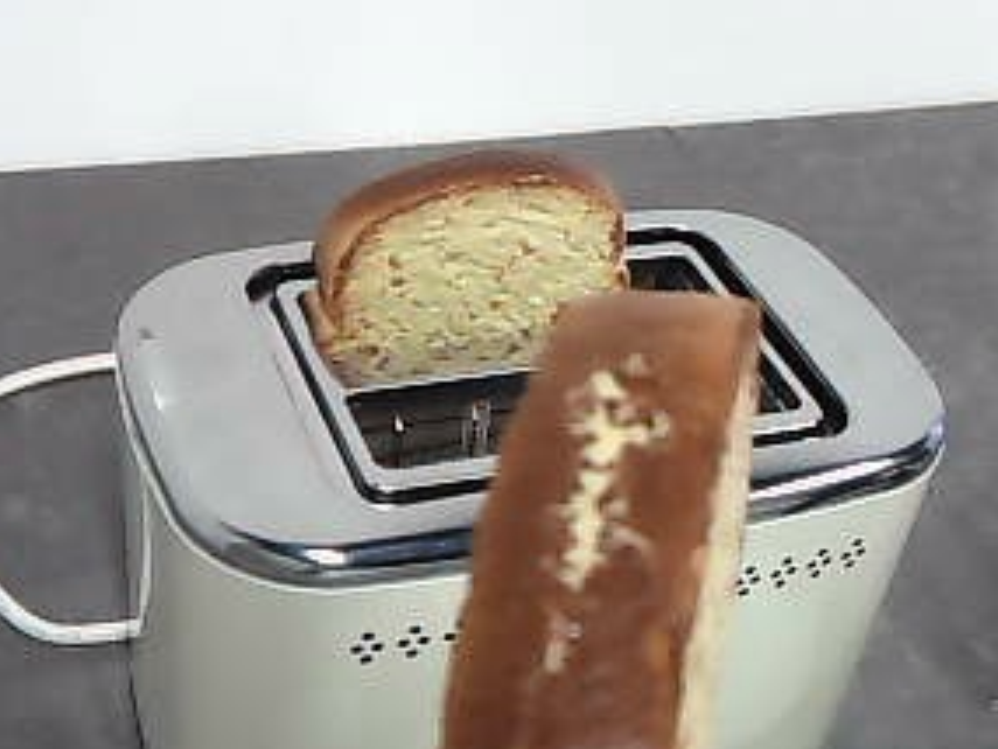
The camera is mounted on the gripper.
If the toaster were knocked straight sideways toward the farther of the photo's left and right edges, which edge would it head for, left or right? Right
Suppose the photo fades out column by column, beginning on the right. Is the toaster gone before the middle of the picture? No
